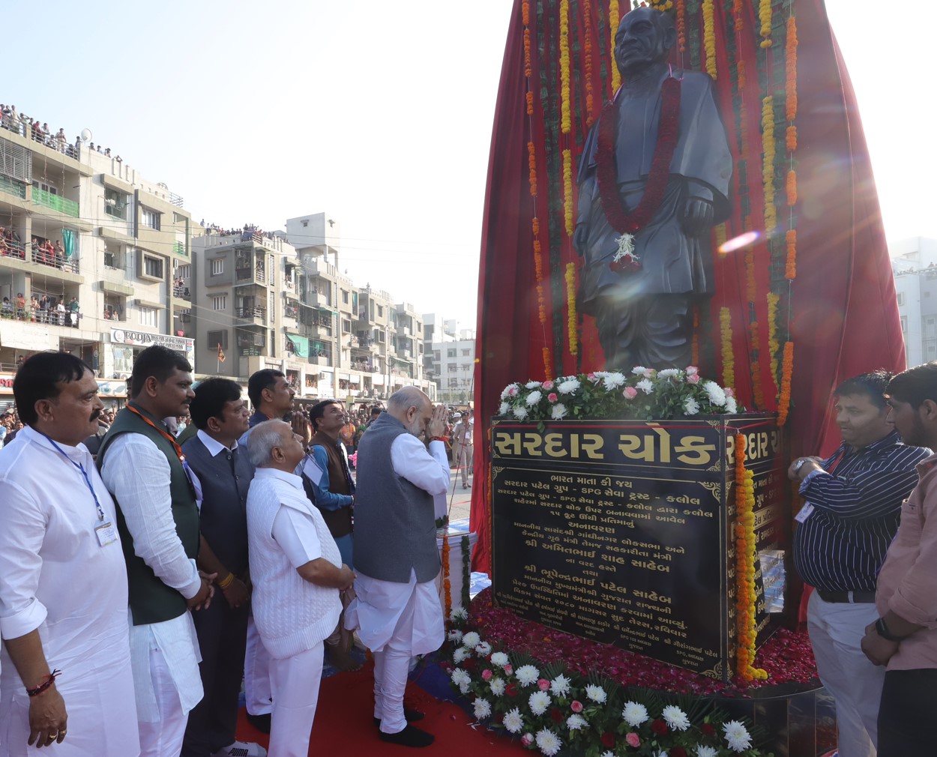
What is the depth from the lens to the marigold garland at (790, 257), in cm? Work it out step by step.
Edge pixels: (791, 229), (790, 280)
Actual span parallel to the image plane ≈ 35.6 cm
Span in pixels = √((791 − 790)² + (280 − 229)²) = 51 px
Focal length ≈ 560 px
Distance = focal length × actual span / span in pixels = 560 × 35.6 / 51 = 390.9 cm
